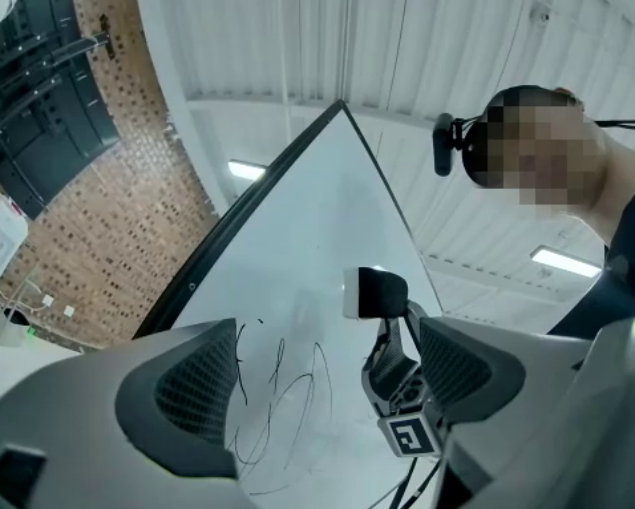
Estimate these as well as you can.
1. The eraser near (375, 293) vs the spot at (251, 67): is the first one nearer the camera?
yes
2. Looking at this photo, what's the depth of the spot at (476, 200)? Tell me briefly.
Roughly 160 cm from the viewpoint.
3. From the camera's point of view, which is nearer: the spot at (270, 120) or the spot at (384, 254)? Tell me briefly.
The spot at (384, 254), it seems.
